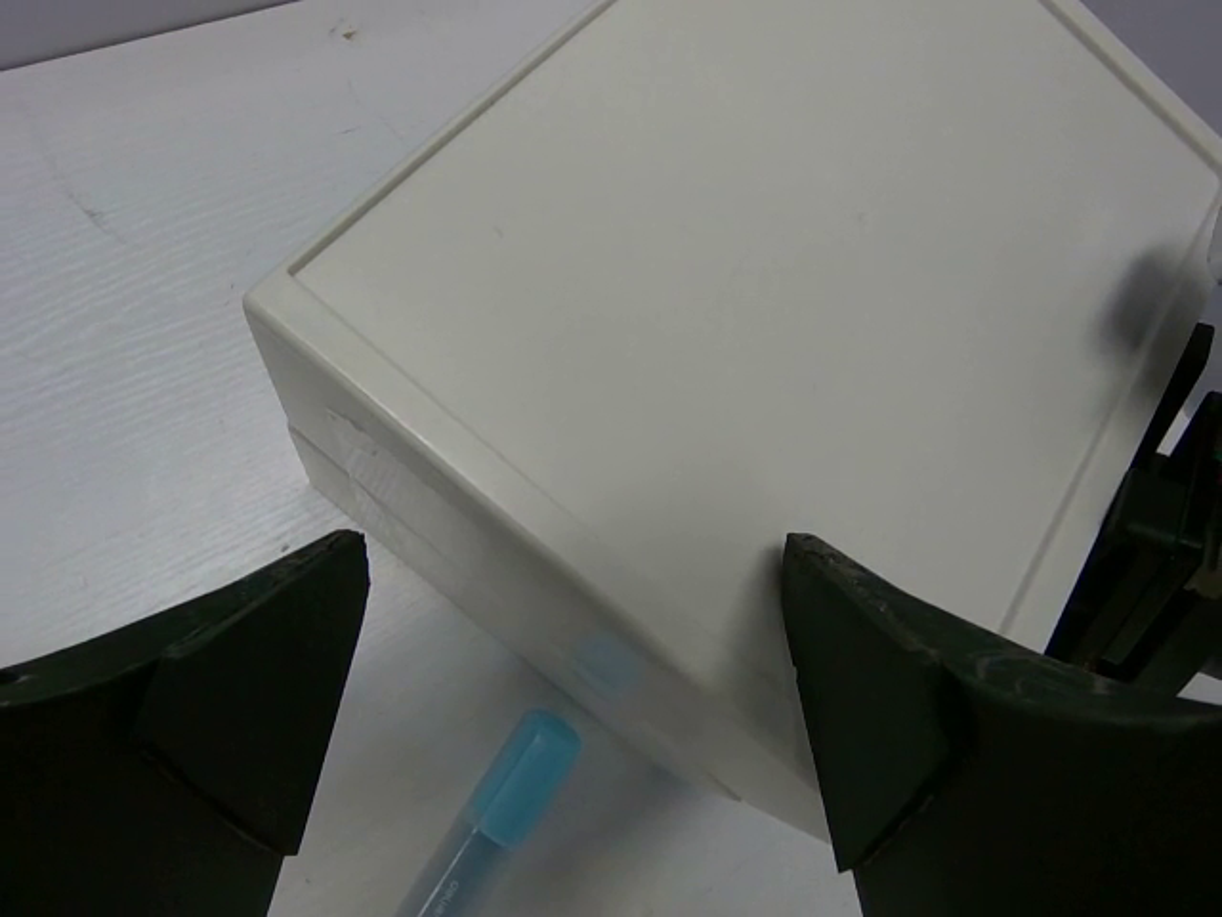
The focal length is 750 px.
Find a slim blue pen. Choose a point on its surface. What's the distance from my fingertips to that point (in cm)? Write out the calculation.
Where the fingertips would meet: pixel (569, 550), depth: about 14.9 cm
Slim blue pen: pixel (531, 765), depth: about 26.7 cm
Ahead = object depth - fingertip depth = 26.7 - 14.9 = 11.8 cm
Right of the fingertips: about -1.8 cm
Down from the fingertips: about 9.0 cm
Total distance = sqrt(ahead^2 + right^2 + down^2) = sqrt(11.8^2 + (-1.8)^2 + 9.0^2) = 14.9 cm
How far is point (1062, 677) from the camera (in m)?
0.078
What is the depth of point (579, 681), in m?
0.232
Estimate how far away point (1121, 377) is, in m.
0.189
